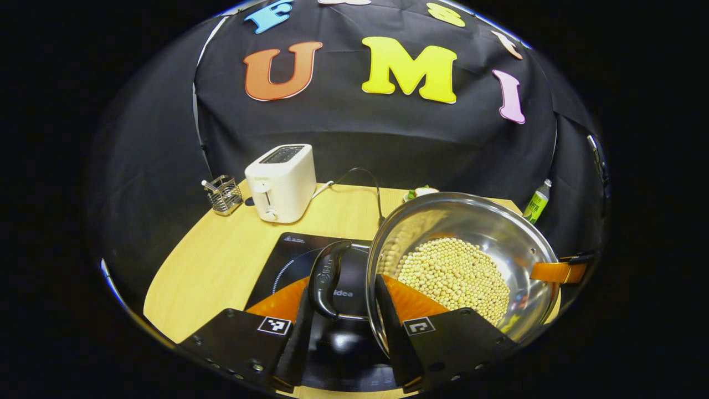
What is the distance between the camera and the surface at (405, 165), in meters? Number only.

0.602

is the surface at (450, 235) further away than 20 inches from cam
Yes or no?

No

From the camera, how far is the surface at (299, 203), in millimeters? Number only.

400

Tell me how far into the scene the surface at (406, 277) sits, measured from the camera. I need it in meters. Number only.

0.174

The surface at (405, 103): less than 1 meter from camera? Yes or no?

Yes

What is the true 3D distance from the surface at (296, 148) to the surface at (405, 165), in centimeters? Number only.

37.7

